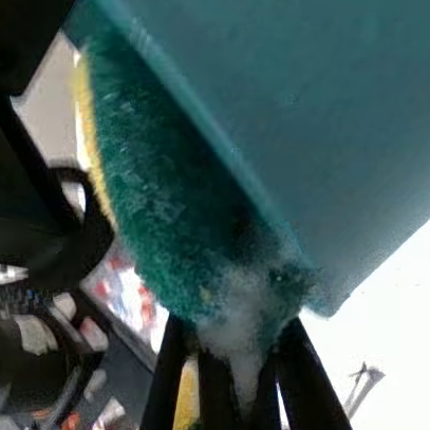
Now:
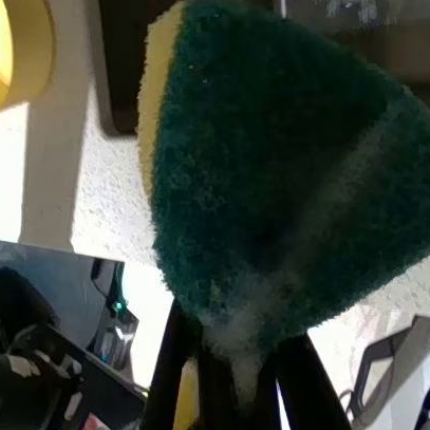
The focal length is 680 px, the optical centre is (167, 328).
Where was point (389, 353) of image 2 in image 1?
out of view
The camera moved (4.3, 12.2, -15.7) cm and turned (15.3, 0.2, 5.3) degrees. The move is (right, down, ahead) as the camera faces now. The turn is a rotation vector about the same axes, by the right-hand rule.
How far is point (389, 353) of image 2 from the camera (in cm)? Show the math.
Match in image 1: out of view, so can't triangulate
Depth by eye ≈ 113.6 cm
